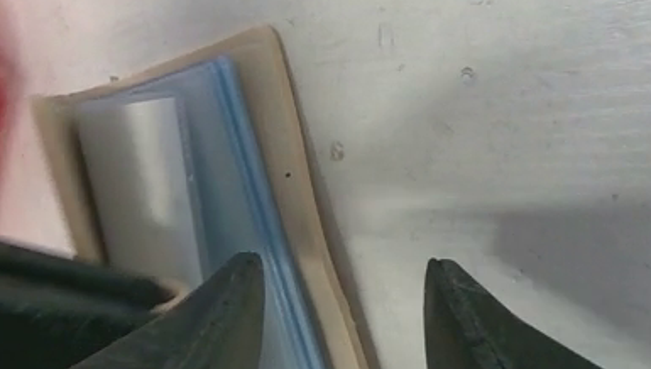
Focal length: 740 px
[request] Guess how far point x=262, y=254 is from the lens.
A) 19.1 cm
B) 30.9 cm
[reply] A)
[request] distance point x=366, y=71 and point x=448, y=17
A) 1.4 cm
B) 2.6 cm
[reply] B)
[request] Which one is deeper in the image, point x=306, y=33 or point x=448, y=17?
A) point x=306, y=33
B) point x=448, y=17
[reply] A)
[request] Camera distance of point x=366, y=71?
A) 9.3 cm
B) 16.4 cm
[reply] B)
